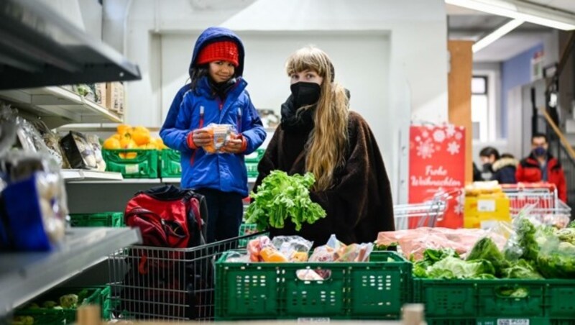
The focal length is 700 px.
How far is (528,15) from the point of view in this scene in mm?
7555

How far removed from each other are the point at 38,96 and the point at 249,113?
1166 mm

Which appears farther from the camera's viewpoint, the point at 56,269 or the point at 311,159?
the point at 311,159

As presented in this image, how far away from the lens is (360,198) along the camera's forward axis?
353 centimetres

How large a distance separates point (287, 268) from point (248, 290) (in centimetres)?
16

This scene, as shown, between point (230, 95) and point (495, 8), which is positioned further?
point (495, 8)

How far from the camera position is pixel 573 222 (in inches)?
143

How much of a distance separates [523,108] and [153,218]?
13.9 meters

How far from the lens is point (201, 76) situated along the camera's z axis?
383cm

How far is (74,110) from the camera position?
4891 mm

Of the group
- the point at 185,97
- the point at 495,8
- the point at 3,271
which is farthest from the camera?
the point at 495,8

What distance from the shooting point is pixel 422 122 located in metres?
7.48

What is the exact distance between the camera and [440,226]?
21.4ft

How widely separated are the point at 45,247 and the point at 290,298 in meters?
1.17

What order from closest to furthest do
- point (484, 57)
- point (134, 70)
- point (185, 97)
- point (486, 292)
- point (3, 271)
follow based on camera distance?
point (3, 271)
point (134, 70)
point (486, 292)
point (185, 97)
point (484, 57)

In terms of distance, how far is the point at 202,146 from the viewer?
3.65 metres

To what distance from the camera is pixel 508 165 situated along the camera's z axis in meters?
11.3

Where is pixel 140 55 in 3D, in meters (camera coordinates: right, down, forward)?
(-1.59, -1.16, 7.59)

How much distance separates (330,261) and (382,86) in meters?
5.49

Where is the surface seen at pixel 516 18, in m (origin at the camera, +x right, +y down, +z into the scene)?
(2.53, -1.59, 7.75)

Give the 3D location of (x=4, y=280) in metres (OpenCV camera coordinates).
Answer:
(-0.52, 0.22, 1.29)

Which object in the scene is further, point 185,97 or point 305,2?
point 305,2

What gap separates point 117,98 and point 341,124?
326 cm
